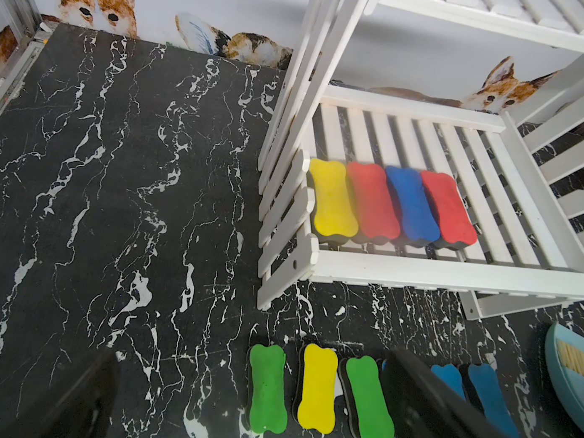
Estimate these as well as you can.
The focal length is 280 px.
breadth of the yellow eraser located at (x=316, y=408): 3 centimetres.
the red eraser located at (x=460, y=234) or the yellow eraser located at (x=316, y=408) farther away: The yellow eraser.
